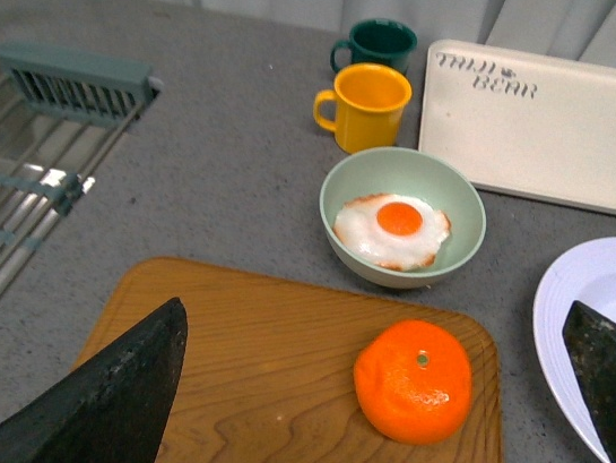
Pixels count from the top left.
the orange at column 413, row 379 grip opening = 7.2cm
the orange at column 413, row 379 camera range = 26.6cm
